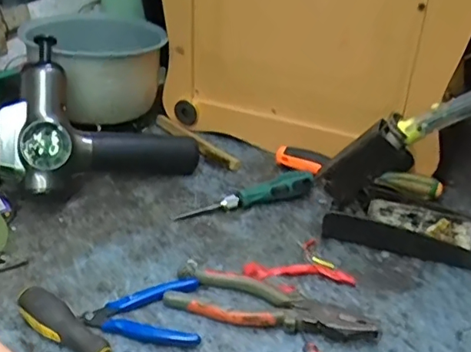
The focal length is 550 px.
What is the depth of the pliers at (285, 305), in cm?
52.7
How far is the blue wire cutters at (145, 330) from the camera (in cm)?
52.6
